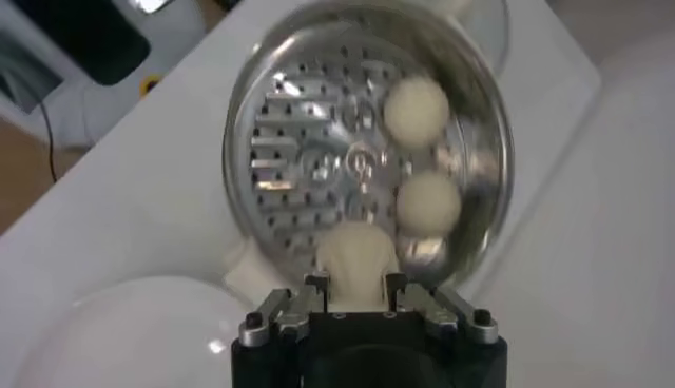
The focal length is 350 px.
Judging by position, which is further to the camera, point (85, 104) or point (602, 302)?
point (85, 104)

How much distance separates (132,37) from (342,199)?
0.843m

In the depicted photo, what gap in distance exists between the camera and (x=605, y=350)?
0.407 meters

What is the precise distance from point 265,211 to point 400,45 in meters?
0.242

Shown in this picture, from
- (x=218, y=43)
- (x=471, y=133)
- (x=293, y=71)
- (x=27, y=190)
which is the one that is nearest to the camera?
(x=293, y=71)

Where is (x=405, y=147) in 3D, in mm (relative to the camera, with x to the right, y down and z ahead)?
(75, -59, 407)

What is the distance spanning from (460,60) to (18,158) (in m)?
1.298

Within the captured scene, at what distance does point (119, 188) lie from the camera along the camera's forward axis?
1.465 feet

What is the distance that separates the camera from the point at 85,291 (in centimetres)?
42.8

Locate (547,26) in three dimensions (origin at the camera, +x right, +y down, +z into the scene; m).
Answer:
(0.399, -0.330, 0.669)

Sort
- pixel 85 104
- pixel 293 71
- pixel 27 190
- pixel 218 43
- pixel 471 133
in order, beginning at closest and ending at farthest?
1. pixel 293 71
2. pixel 471 133
3. pixel 218 43
4. pixel 85 104
5. pixel 27 190

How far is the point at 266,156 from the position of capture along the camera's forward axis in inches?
14.05

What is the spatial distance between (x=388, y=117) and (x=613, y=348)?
1.227ft

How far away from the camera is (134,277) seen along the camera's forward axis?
1.460ft

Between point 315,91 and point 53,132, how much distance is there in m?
0.853

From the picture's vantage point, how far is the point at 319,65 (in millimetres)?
378

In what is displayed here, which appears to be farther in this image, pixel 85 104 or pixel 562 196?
pixel 85 104

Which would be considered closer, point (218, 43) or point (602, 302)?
point (602, 302)

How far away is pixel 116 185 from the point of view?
1.462ft

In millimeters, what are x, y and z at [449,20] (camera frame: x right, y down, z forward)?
(113, -185, 362)

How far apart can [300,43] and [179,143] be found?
22.4 centimetres

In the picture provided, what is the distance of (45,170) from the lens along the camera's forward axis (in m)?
1.069

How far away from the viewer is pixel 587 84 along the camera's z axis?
66.0cm
